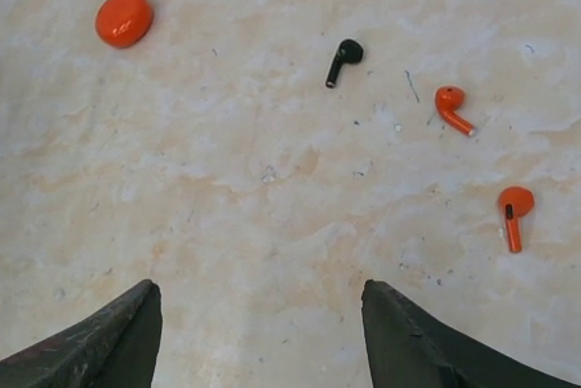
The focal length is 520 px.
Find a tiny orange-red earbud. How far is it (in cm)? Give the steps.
Position in the image: (450, 97)
Edges: (446, 87), (459, 130)
Size in the image = √((459 - 446)² + (130 - 87)²) = 45 px
Real size ≈ 2.5 cm
Depth = focal length × real size / size in the image = 520 × 2.5 / 45 = 28.9 cm
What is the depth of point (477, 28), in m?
0.304
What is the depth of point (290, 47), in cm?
35.5
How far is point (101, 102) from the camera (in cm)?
41.3
